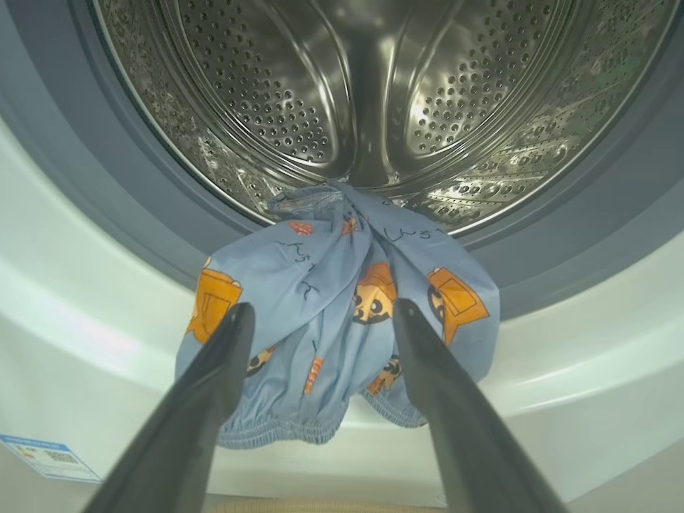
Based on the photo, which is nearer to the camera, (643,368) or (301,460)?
(643,368)

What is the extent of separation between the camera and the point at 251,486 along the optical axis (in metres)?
0.314

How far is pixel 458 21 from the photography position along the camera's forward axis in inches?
14.62

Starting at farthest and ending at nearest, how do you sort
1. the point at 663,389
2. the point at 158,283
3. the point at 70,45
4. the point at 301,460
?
the point at 301,460 → the point at 663,389 → the point at 158,283 → the point at 70,45

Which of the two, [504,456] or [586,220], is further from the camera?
[586,220]

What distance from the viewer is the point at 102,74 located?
0.158 meters

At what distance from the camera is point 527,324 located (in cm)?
21.1

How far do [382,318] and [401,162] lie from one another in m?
0.338

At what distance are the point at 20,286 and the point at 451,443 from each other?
21.3cm

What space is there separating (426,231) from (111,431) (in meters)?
0.276

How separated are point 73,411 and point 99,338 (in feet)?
0.297

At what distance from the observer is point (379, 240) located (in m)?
0.238

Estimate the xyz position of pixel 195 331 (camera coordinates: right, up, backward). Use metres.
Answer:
(-0.075, -0.039, -0.180)

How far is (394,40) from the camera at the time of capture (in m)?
0.380

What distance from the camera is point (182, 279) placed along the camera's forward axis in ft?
0.595

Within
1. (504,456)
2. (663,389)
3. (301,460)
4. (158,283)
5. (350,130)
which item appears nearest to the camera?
(504,456)

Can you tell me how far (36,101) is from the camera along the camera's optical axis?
0.125 m

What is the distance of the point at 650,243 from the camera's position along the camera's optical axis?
0.166 m

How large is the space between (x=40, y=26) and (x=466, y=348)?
23.9cm

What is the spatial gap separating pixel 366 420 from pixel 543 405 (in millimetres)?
118

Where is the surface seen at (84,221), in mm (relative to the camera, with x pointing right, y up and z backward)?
(-116, 16, -154)

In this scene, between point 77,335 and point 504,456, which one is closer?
point 504,456

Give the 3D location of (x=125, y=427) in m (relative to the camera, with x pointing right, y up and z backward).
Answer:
(-0.160, -0.127, -0.257)
